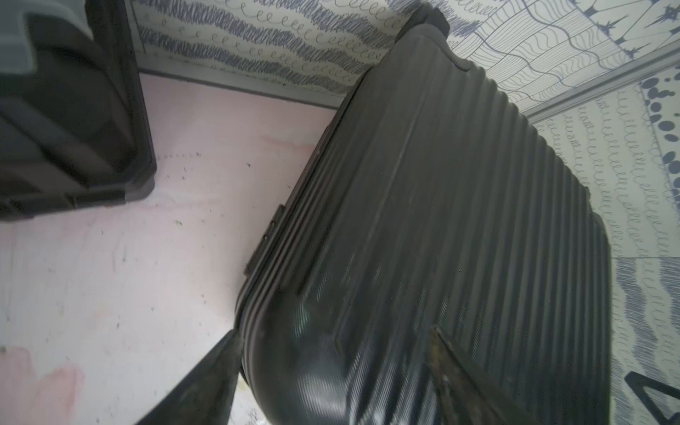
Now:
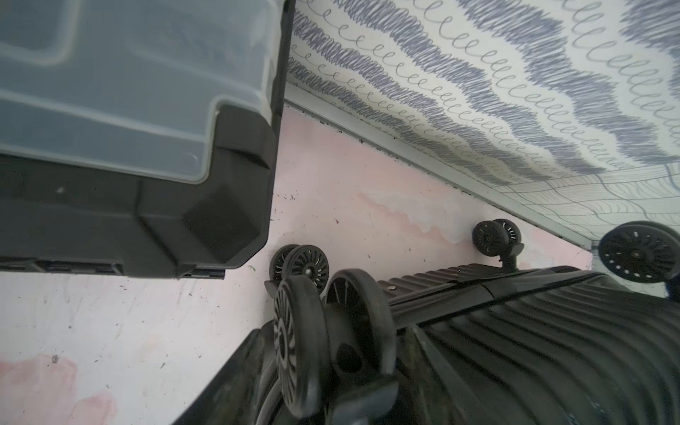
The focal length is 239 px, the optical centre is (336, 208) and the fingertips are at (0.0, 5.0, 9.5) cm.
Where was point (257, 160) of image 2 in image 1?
[82, 59]
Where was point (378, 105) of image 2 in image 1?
[250, 54]
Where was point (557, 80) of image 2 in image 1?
out of view
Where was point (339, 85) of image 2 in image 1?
[207, 45]
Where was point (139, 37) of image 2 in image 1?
out of view
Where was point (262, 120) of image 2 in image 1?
[73, 27]
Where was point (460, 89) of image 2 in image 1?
[301, 14]
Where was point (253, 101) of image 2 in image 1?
[57, 11]
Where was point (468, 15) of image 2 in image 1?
out of view
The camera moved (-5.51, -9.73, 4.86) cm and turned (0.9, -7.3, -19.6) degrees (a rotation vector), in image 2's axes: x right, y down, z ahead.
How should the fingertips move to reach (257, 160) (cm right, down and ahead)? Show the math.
Same point in image 1: (82, 59)
Lens distortion: small
Corrected for the turn = (82, 59) rotated by (-0.9, 7.3, 19.6) degrees = (195, 15)
Shift in y = 15 - 160 = -145 px
Pixels from centre = 15 - 208 = -193 px
Depth = (focal length * move down - pixels from centre * move ahead) / shift = (239 * (-9.73) - (-193) * 4.86) / (-145) = (-2325.47 - (-937.98)) / (-145) = -1387.49 / (-145) = 9.6 cm
Right of the camera = (x - centre x) * depth / focal length = (257 - 336) * 9.6 / 239 = -3.2 cm
Down from the camera = (y - centre y) * depth / focal length = (160 - 208) * 9.6 / 239 = -1.9 cm
Offset = (right, down, depth) - fingertips = (-3.2, -1.9, 9.6) - (0.0, 5.0, 9.5) = (-3.2, -6.9, 0.1) cm
Between the fingers? no
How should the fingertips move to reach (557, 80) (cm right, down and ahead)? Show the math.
Same point in image 1: out of view, so can't triangulate
Depth: about 20.5 cm
Right of the camera: about 19.0 cm
Down from the camera: about -10.3 cm
Offset = (right, down, depth) - fingertips = (19.0, -10.3, 20.5) - (0.0, 5.0, 9.5) = (19.0, -15.3, 11.0) cm
Between the fingers? no
